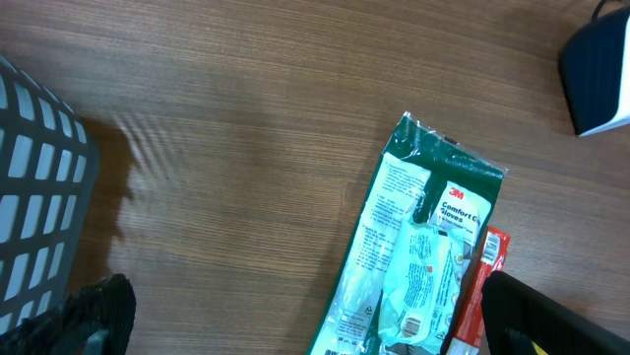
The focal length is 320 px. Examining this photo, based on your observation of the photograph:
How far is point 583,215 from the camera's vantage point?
36.8 centimetres

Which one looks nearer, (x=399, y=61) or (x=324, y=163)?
(x=324, y=163)

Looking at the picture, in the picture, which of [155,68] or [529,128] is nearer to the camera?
[155,68]

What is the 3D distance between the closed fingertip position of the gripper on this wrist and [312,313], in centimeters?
23.8

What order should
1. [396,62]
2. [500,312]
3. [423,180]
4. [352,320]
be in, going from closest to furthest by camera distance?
[500,312], [352,320], [423,180], [396,62]

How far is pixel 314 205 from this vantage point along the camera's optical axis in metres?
0.32

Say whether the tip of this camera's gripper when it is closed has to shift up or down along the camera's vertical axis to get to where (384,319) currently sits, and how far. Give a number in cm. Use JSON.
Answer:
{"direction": "down", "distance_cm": 9.2}

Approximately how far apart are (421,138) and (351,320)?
0.627 ft

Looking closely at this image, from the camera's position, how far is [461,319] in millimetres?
318

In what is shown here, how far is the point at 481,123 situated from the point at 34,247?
0.41 meters

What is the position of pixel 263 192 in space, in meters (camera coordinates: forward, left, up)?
(0.315, 0.052, -0.014)

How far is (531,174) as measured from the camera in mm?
362

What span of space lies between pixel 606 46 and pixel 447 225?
0.768ft

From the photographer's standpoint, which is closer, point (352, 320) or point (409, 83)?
point (352, 320)

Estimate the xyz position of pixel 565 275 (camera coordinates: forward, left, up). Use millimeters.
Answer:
(358, -282, -110)

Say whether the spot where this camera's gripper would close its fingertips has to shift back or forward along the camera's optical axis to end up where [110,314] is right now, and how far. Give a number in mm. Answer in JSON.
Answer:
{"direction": "back", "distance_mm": 20}

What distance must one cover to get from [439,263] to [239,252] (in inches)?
7.37

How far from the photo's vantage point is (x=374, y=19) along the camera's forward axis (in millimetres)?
348

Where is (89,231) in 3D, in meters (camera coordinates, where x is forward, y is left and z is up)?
(0.288, 0.207, -0.048)

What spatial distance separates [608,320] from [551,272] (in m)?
0.09

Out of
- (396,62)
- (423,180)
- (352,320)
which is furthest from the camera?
(396,62)

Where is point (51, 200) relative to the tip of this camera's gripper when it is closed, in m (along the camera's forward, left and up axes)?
(0.120, 0.179, 0.018)

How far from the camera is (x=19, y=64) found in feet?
0.95

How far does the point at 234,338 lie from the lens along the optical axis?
0.983 feet

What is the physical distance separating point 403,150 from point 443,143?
0.149 ft

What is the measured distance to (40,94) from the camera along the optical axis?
0.677 feet

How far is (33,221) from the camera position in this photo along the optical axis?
7.82 inches
